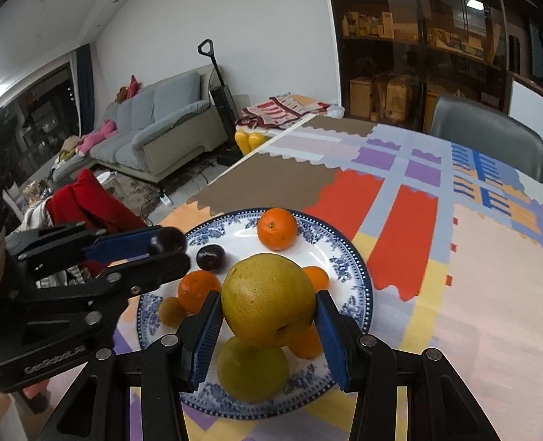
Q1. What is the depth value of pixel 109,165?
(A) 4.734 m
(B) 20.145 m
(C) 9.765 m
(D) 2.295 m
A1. (D)

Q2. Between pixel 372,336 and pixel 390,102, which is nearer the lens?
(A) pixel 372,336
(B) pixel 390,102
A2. (A)

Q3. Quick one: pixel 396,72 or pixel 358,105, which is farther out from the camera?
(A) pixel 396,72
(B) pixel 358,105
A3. (B)

